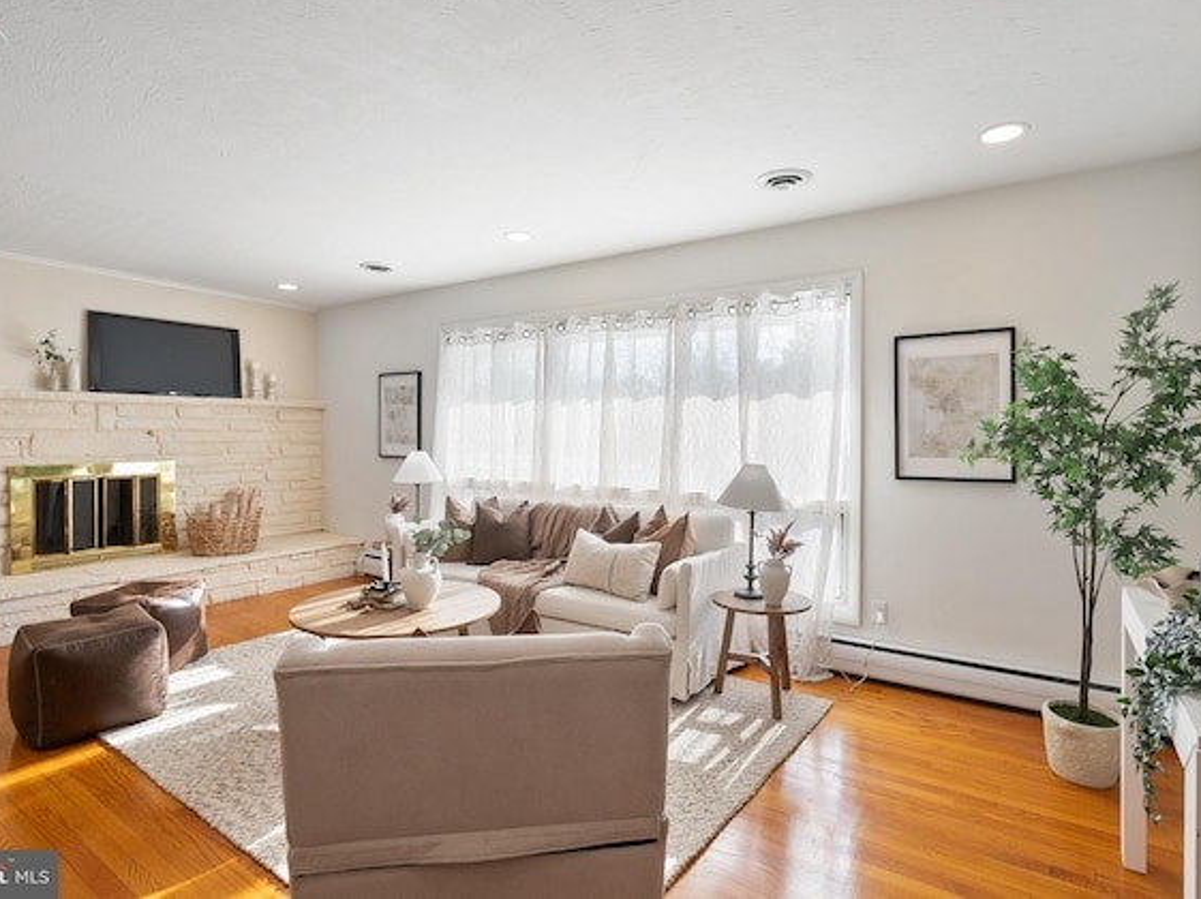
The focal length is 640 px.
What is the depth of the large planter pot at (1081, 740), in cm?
239.5
